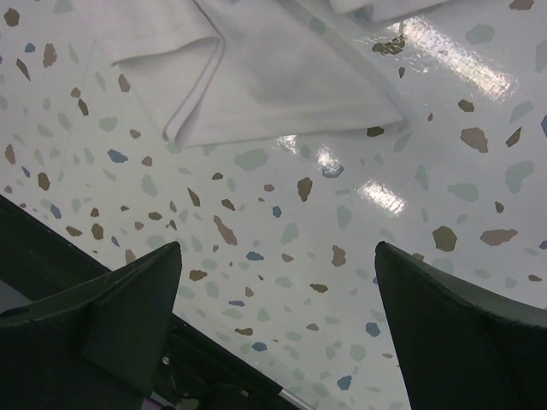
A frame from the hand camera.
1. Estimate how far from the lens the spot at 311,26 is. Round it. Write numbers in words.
twenty-one centimetres
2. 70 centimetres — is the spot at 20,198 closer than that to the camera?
yes
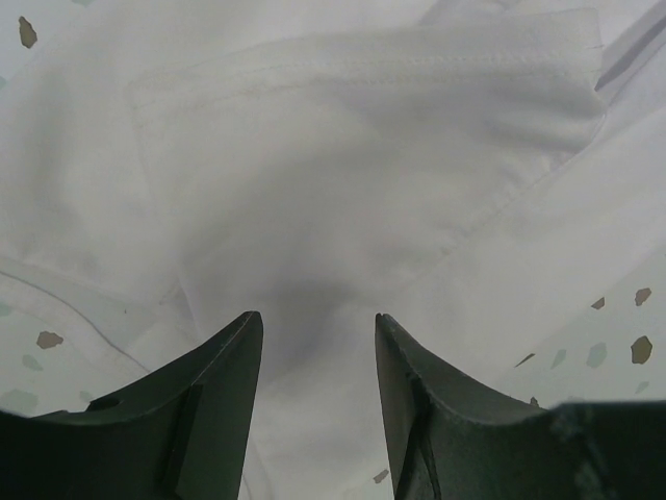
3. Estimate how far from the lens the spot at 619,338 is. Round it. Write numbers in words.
twenty-one centimetres
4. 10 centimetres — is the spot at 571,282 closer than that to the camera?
no
